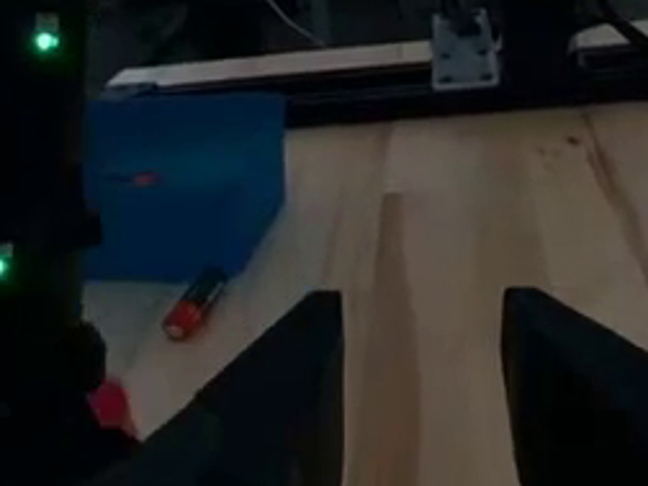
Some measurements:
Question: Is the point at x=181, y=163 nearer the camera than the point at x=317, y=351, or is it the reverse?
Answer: The point at x=317, y=351

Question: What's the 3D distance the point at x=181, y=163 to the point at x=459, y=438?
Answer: 309 millimeters

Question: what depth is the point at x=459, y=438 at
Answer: 346 millimeters

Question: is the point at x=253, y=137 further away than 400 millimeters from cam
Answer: Yes

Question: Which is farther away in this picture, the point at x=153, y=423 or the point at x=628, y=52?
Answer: The point at x=628, y=52

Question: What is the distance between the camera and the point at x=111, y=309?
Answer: 465 millimeters

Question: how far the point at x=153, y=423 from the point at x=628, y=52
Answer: 460 millimeters

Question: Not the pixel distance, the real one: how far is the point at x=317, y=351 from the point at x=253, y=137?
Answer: 475 millimeters

